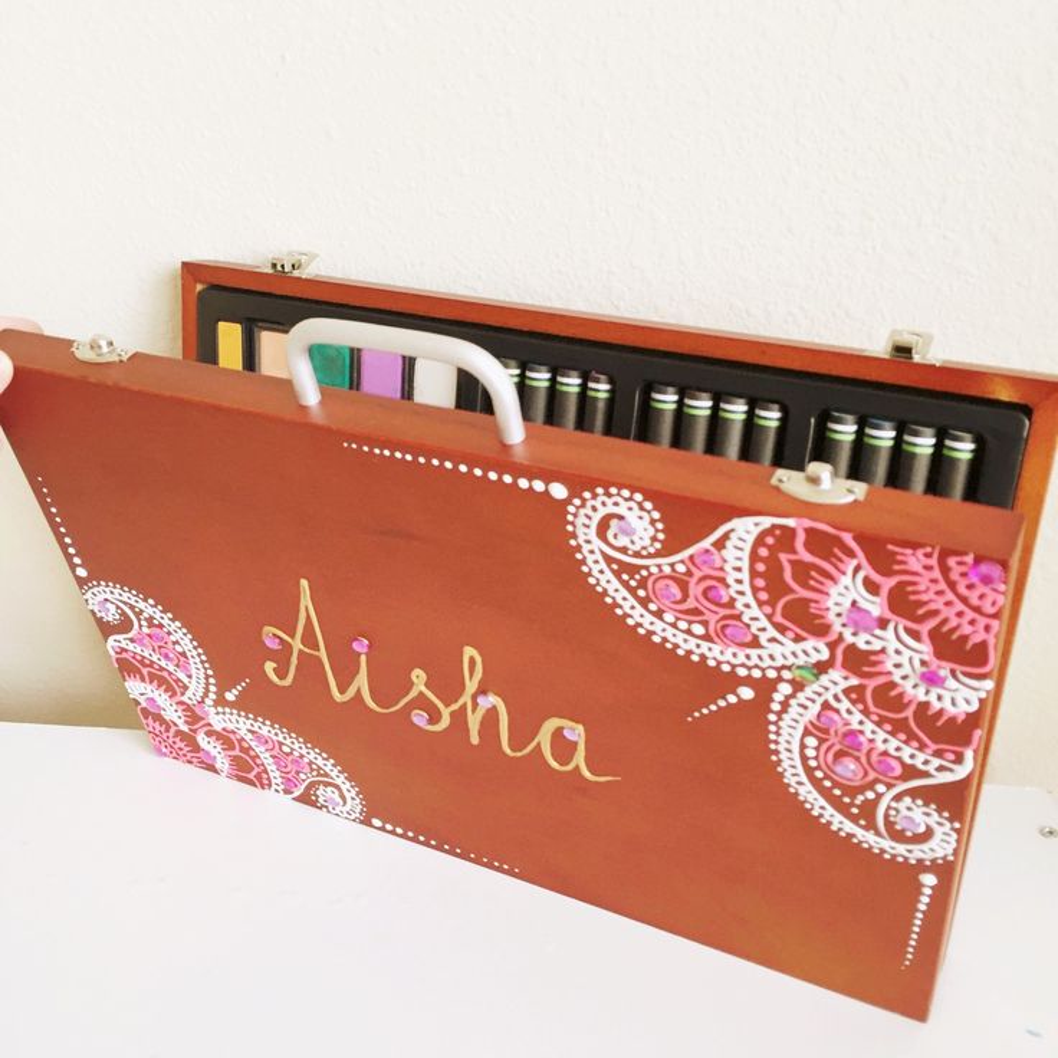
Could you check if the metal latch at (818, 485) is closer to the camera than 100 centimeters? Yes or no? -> yes
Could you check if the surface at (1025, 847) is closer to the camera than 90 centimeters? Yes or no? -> yes
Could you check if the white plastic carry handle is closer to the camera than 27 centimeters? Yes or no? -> no
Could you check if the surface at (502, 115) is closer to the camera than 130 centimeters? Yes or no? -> yes
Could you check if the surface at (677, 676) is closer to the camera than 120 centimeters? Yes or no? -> yes
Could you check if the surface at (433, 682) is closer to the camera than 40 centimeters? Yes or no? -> no
